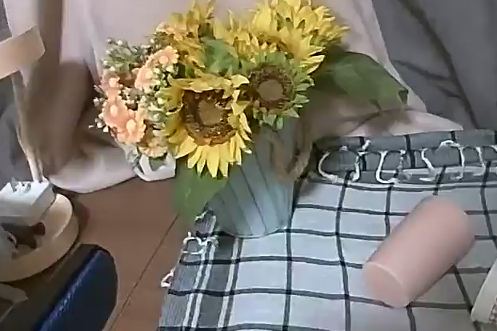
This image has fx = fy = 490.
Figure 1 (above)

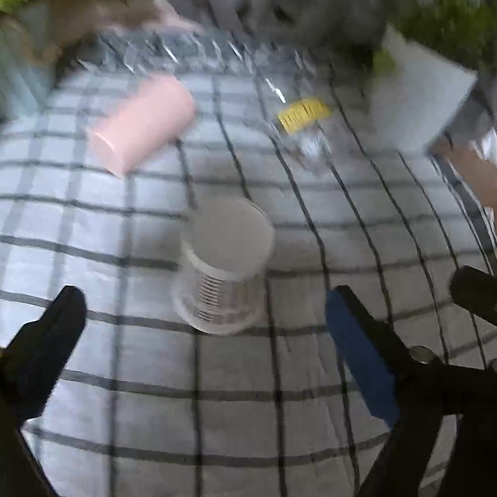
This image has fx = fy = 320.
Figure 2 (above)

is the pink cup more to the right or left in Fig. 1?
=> right
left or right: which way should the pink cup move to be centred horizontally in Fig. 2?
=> right
